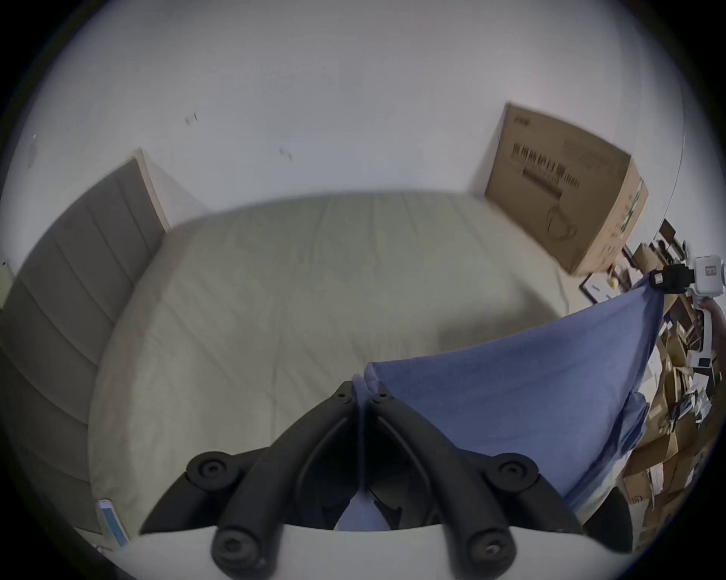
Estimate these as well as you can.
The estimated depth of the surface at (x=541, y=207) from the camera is 0.608 metres.
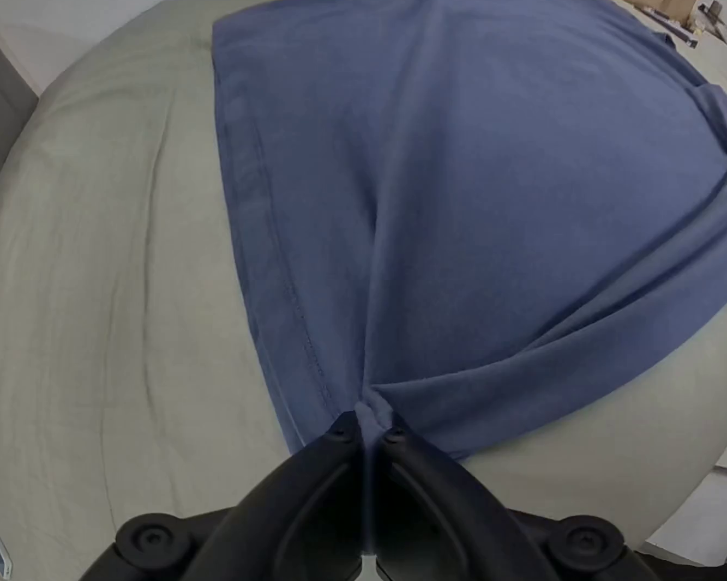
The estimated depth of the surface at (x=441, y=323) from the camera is 0.132 metres.
